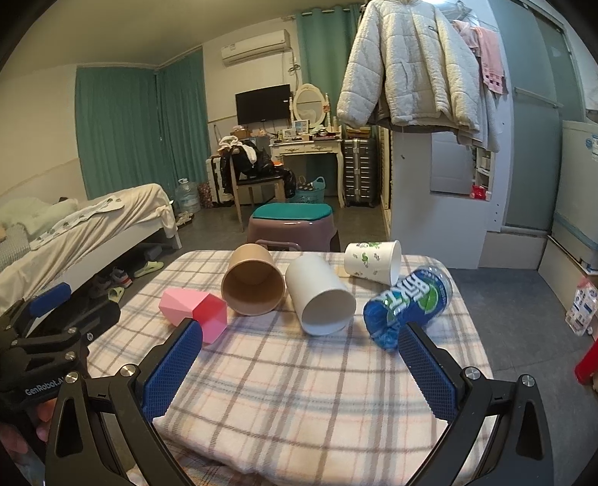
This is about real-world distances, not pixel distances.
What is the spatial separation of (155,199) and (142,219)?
0.192 meters

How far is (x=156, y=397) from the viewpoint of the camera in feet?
0.196

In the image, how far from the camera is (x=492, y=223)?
104.3 centimetres

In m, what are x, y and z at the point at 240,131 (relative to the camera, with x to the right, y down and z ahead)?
(-0.675, -1.297, 2.464)

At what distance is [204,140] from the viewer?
9.927 ft

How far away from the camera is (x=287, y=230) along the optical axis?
812 millimetres

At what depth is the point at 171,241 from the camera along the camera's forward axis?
70.31 inches

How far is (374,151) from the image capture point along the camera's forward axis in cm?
214.4

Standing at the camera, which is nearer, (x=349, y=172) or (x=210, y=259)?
(x=210, y=259)

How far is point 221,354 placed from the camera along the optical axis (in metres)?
0.258

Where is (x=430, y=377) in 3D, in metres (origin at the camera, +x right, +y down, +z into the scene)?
(0.050, 0.051, 0.069)

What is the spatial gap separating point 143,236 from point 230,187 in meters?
0.861

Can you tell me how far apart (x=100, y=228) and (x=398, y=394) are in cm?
162.1

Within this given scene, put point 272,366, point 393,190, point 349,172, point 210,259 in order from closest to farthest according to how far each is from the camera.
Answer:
1. point 272,366
2. point 210,259
3. point 393,190
4. point 349,172

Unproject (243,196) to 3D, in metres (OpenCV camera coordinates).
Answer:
(-0.601, -0.513, 2.492)

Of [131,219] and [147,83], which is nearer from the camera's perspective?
[131,219]

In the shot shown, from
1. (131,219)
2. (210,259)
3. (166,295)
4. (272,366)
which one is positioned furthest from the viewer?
(131,219)

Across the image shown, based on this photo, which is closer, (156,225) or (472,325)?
(472,325)

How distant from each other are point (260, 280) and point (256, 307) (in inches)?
2.51

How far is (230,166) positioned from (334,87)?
1.550 metres

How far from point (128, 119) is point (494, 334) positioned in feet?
14.297

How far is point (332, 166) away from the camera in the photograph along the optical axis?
2455 millimetres

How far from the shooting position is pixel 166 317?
29.2 cm
